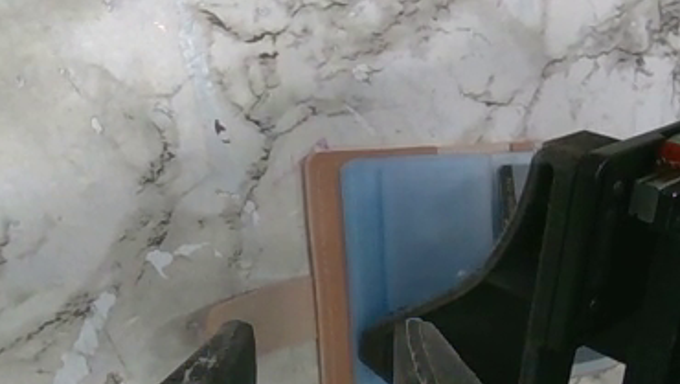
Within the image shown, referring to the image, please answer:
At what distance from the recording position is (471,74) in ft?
1.055

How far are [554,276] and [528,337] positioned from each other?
0.019m

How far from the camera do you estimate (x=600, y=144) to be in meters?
0.182

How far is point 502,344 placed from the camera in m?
0.214

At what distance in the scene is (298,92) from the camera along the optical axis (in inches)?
10.82

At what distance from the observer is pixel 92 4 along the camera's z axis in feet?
0.776

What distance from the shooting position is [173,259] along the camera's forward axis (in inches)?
9.67

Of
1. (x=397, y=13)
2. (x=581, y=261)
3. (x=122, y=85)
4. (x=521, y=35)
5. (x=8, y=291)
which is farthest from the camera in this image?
(x=521, y=35)

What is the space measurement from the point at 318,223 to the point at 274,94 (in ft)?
0.149

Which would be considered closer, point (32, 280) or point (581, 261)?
point (581, 261)

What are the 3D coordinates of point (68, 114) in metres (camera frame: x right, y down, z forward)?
(-0.077, -0.022, 0.231)

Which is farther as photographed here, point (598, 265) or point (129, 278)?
point (129, 278)

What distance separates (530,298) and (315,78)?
0.381 feet

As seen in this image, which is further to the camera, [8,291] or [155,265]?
[155,265]

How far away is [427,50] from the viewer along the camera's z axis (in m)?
0.309

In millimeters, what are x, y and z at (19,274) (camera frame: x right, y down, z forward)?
(-88, 23, 220)

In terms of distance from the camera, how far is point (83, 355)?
22.8 cm

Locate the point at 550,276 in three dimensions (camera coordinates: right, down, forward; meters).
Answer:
(0.049, 0.020, 0.183)

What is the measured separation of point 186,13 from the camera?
0.254 metres

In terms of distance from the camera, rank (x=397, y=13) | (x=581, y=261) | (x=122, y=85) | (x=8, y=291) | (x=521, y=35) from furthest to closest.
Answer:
(x=521, y=35), (x=397, y=13), (x=122, y=85), (x=8, y=291), (x=581, y=261)

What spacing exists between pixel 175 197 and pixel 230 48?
5.2 cm

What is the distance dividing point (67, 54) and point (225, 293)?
86 mm

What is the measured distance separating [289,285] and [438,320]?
60mm
